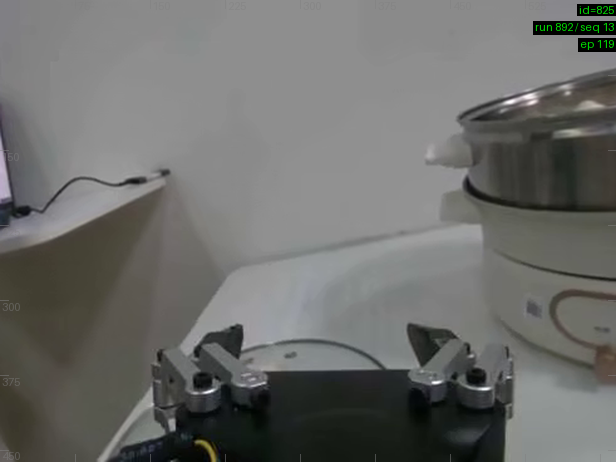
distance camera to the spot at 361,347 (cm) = 47
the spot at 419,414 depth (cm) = 15
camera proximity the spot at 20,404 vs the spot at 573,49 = spot at 573,49
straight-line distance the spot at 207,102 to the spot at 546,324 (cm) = 63
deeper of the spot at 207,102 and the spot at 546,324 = spot at 207,102
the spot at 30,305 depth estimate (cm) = 93
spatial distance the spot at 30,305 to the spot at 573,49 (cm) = 118
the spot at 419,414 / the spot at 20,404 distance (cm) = 125
